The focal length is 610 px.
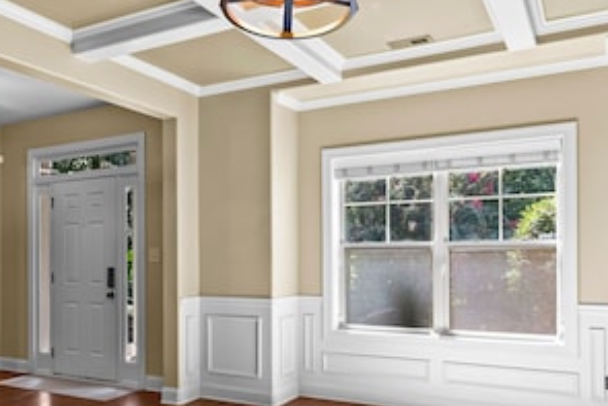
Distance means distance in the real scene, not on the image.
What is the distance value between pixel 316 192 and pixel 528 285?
1.93 metres

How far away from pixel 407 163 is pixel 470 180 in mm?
531

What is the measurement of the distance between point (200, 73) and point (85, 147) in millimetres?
1785

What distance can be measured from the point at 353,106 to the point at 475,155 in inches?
44.6

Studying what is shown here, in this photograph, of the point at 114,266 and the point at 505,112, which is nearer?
the point at 505,112

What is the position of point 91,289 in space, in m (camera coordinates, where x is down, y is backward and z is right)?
(0.88, -5.94, -2.15)

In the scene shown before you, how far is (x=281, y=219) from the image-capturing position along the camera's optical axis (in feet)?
17.2

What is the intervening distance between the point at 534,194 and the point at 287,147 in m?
2.06

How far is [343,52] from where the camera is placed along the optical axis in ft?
14.5

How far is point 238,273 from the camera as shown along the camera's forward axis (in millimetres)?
5204

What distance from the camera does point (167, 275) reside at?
205 inches

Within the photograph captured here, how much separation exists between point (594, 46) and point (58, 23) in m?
3.51

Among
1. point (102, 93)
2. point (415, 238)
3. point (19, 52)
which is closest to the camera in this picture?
point (19, 52)

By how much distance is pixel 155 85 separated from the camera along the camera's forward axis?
494 cm

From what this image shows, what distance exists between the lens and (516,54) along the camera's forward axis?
438 cm

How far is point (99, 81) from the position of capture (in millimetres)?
4335

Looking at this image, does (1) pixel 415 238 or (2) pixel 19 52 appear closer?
(2) pixel 19 52

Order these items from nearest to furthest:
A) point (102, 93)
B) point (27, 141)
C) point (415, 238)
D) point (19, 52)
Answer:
point (19, 52) < point (102, 93) < point (415, 238) < point (27, 141)

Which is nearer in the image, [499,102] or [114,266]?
[499,102]

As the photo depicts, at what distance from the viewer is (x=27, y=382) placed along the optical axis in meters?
5.76

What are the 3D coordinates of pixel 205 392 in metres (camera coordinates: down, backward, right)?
(1.69, -5.21, -0.89)

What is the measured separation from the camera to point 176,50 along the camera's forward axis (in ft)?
14.5

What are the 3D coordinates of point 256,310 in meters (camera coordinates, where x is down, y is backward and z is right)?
(0.92, -5.08, -0.41)
